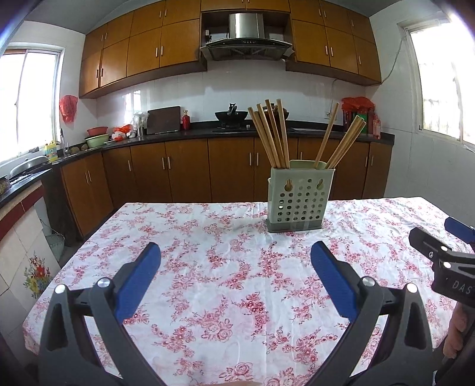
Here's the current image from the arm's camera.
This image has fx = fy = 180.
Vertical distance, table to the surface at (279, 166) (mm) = 140
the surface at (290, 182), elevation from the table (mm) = 108
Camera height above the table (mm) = 217
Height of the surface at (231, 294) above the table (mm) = 0
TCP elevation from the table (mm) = 134
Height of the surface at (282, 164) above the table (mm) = 144
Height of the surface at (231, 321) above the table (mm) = 0
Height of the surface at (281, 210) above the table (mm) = 49
